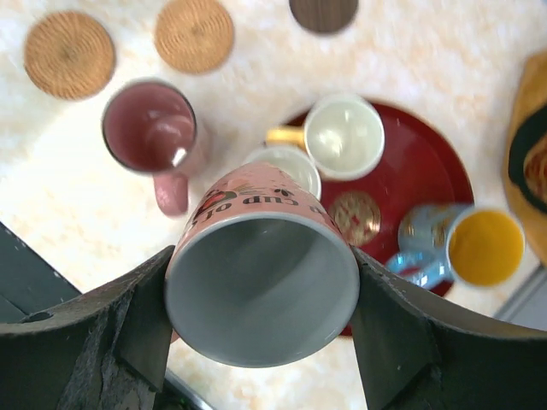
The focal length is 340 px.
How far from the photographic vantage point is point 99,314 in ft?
0.245

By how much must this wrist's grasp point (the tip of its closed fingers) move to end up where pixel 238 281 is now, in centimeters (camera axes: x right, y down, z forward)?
(-1.3, 1.5, 0.9)

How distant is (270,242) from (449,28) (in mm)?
439

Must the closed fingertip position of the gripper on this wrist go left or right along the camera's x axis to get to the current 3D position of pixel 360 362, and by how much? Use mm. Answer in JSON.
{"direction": "right", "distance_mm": 36}

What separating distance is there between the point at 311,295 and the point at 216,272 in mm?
44

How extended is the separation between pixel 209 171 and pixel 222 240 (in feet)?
0.903

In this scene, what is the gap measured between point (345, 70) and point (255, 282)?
14.33 inches

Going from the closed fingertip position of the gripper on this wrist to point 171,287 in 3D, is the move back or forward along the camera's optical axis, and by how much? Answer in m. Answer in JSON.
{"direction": "back", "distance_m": 0.035}

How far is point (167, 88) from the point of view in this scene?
306mm

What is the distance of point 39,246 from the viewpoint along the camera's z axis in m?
0.416

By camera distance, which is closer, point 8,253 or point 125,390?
point 125,390

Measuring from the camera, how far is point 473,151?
45.0cm

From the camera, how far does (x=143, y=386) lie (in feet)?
0.324

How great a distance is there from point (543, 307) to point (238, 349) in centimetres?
52.0

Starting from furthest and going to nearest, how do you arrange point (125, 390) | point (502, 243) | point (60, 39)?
point (60, 39), point (502, 243), point (125, 390)

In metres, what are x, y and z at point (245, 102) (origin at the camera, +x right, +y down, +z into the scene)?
(-0.035, -0.134, 0.428)

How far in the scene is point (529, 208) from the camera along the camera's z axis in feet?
1.395

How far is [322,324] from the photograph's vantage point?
0.422 feet

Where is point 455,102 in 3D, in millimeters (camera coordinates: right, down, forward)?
(246, -142, 446)

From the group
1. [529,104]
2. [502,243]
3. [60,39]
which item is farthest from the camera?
[529,104]

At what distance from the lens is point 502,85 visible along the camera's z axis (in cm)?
45.0

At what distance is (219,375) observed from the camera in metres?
0.434

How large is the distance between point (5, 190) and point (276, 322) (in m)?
0.436

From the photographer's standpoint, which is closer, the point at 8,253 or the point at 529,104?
the point at 8,253

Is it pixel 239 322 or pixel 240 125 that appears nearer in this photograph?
pixel 239 322

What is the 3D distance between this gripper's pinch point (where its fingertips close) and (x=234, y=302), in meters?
0.026

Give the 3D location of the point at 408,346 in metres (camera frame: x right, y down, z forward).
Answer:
(0.033, 0.034, 0.081)
